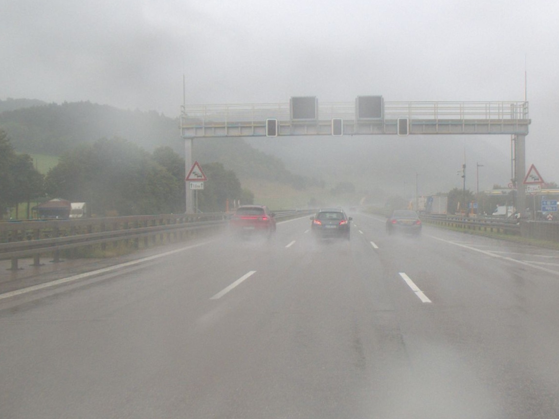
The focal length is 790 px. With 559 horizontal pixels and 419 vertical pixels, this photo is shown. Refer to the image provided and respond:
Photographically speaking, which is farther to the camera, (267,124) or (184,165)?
(267,124)

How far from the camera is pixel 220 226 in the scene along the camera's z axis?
136 feet

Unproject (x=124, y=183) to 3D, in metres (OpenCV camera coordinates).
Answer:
(-7.80, -1.27, 41.06)

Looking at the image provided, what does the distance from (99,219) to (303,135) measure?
18.1m

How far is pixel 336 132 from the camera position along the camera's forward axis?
4466 centimetres

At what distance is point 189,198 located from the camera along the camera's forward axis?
41.4 meters

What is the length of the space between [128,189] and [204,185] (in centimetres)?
380

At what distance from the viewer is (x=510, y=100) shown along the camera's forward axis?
40.6 meters

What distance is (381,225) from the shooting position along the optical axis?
44.7 meters

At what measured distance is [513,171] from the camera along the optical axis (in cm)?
4571

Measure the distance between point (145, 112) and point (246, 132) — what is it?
6.67 m

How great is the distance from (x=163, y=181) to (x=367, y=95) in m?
12.3

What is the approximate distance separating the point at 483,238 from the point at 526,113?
260 inches

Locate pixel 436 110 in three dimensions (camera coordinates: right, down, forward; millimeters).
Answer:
(9070, -5476, 45059)

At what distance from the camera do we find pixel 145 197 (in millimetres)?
41197

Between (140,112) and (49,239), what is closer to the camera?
(49,239)

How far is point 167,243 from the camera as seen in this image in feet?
136

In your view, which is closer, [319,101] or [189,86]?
[189,86]

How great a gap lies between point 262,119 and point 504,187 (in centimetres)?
1387

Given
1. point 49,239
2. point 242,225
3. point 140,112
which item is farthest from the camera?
point 140,112

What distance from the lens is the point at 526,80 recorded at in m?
40.0

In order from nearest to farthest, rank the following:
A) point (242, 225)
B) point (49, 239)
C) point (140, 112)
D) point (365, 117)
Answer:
point (49, 239) < point (242, 225) < point (140, 112) < point (365, 117)

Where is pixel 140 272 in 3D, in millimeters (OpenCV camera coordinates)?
(-7044, 3038, 41042)
